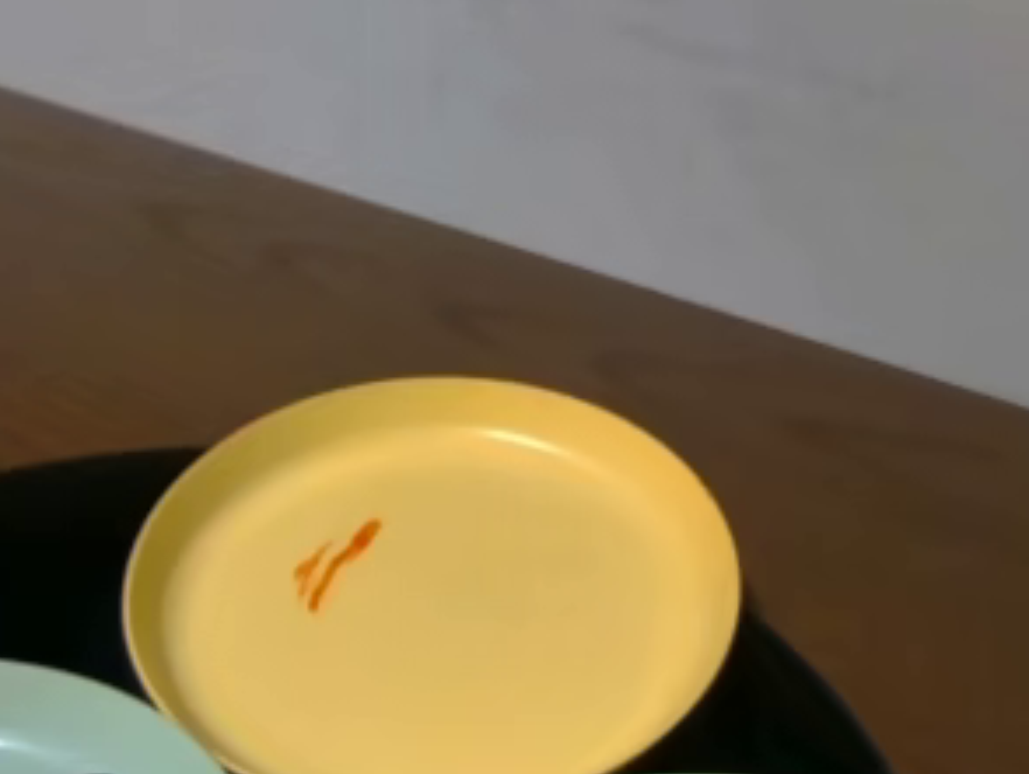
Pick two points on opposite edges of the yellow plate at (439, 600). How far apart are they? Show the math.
Actual span ≈ 18.0 cm
Edges: (124, 604), (740, 604)
Span in pixels = 740 - 124 = 616 px
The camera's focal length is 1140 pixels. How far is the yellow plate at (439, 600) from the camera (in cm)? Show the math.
Distance = focal length · actual span / span in pixels = 1140 · 18.0 / 616 = 33.3 cm
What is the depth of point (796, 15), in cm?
55.2
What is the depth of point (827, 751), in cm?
34.7
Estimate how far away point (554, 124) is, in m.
0.626
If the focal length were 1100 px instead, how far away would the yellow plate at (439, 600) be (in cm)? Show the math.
Distance = focal length · actual span / span in pixels = 1100 · 18.0 / 616 = 32.1 cm
